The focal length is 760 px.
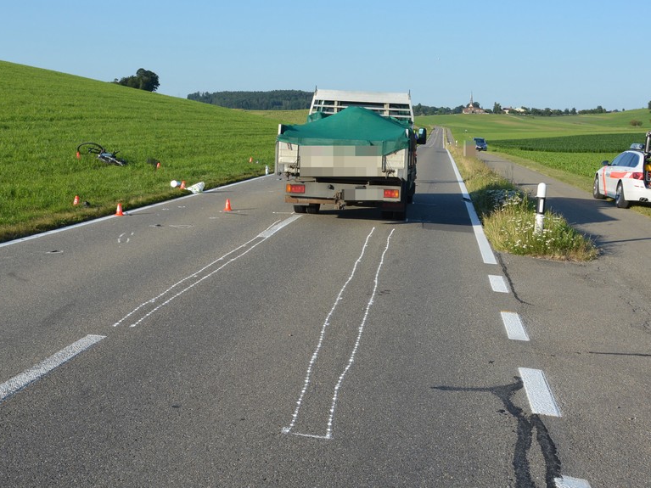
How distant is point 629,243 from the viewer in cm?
1274

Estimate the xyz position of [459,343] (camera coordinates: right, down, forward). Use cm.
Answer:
(112, 83, 629)

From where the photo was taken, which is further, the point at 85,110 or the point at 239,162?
the point at 85,110

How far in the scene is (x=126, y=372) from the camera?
532 centimetres

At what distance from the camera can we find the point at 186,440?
167 inches

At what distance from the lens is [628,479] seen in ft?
12.9

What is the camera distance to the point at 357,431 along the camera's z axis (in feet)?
14.5

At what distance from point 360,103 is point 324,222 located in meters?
4.82

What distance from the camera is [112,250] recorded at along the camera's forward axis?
407 inches

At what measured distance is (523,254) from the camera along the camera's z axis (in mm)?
11079

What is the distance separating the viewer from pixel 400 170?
13343mm

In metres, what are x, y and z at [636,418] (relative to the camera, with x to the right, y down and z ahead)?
(1.99, 1.12, 4.81)

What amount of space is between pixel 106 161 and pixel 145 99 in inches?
1720

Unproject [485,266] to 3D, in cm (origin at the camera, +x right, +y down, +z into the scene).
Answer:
(213, 29, 1007)

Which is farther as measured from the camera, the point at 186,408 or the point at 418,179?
the point at 418,179

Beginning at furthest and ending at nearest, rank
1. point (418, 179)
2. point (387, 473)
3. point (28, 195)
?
point (418, 179) → point (28, 195) → point (387, 473)

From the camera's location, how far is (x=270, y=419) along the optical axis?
4.56m

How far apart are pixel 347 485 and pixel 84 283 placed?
5.24 meters

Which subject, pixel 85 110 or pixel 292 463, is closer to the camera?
pixel 292 463

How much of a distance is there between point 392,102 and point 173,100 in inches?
2480

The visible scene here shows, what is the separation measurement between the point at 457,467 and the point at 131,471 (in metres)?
1.69

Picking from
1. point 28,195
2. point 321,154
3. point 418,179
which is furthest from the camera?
point 418,179

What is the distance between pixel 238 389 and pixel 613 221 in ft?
42.2
